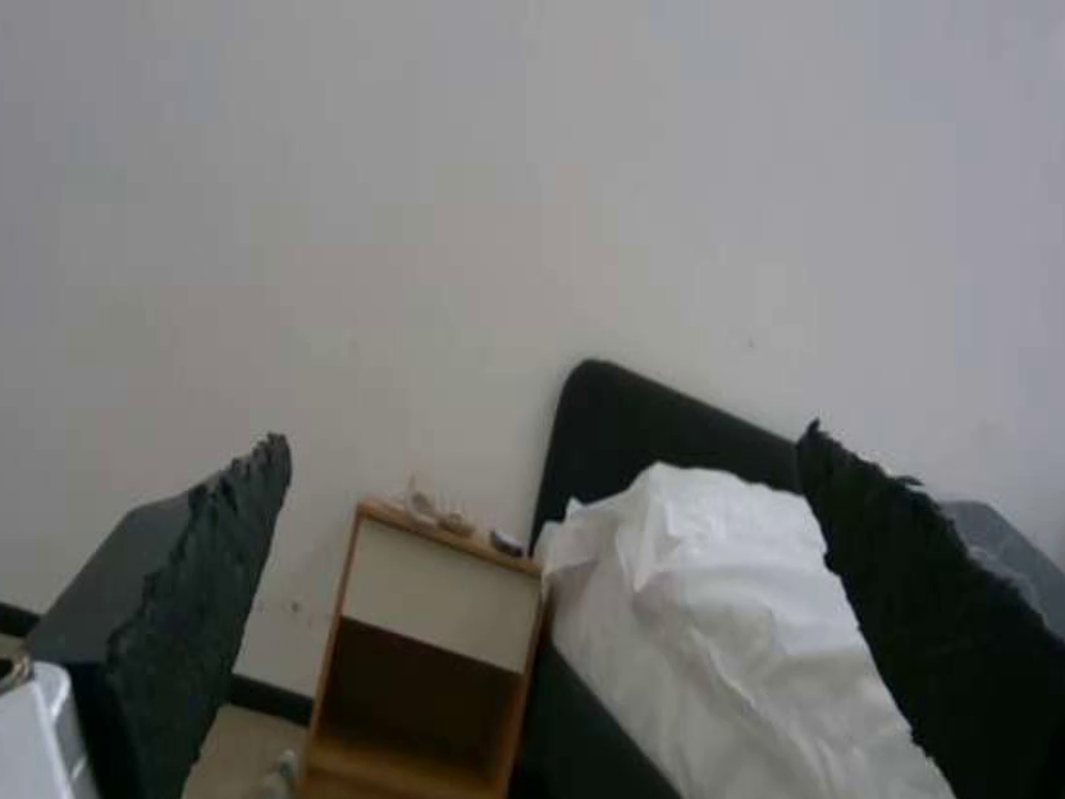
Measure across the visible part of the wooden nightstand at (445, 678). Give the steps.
Physical size ≈ 39.3 cm
Opposite edges: (326, 653), (525, 696)
Apparent size = √((525 - 326)² + (696 - 653)²) = 204 px
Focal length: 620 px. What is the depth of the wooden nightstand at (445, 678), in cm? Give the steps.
Distance from the camera = focal length · physical size / apparent size = 620 · 39.3 / 204 = 119.4 cm
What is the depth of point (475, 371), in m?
1.51
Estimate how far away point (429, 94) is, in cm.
146.9
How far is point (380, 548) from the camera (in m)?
1.17
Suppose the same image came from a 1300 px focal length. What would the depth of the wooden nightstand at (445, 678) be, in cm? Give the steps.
Distance from the camera = focal length · physical size / apparent size = 1300 · 39.3 / 204 = 250.4 cm
